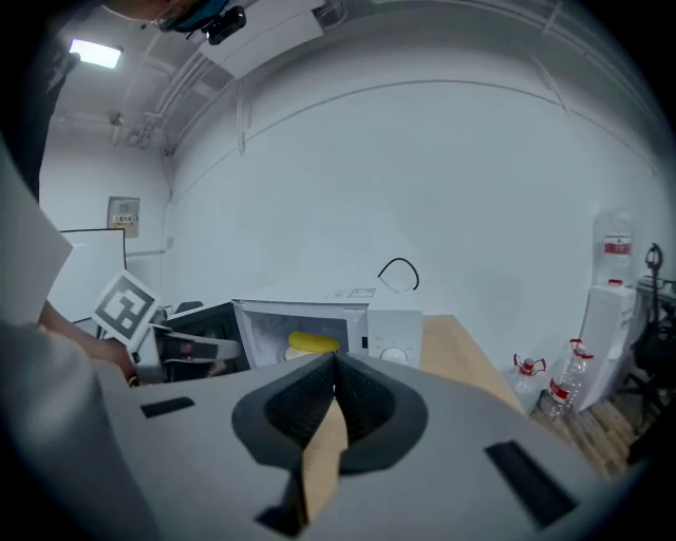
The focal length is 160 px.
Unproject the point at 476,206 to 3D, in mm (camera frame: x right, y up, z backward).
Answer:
(641, 298, -568)

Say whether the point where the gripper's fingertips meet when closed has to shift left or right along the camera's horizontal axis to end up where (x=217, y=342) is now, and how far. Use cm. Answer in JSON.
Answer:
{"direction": "left", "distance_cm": 13.4}

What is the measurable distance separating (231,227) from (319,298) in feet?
3.725

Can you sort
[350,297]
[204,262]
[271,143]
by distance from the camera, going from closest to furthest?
1. [350,297]
2. [271,143]
3. [204,262]

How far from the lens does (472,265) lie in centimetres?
61.1

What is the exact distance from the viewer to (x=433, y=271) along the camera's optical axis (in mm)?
677

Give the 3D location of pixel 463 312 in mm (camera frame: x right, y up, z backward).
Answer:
(607, -200, -644)

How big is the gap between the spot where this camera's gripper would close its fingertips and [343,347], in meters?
0.380

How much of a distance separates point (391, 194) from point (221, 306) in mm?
782

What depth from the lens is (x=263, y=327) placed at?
43.7 centimetres

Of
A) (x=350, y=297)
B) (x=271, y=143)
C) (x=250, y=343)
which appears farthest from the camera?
(x=271, y=143)

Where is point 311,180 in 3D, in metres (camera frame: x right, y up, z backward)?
(-0.150, 0.506, -0.811)

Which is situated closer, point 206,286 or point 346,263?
point 346,263

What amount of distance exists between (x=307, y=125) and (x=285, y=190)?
0.448 metres

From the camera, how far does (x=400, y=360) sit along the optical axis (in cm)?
19.3

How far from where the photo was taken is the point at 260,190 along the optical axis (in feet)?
3.039

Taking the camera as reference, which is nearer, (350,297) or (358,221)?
(350,297)

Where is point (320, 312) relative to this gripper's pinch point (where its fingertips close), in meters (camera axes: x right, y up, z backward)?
(-0.023, -0.019, -0.164)

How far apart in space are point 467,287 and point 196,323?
0.979m

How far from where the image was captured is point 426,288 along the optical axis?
0.698m

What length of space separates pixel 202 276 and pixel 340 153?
5.170 ft

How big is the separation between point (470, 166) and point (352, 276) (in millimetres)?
808

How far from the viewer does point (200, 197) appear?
3.841ft

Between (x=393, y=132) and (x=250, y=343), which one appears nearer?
(x=250, y=343)

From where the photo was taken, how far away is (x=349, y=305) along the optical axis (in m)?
0.252

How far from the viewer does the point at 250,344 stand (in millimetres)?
360

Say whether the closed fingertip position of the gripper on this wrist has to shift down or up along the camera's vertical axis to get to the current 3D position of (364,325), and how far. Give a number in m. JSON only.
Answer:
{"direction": "down", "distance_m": 0.036}
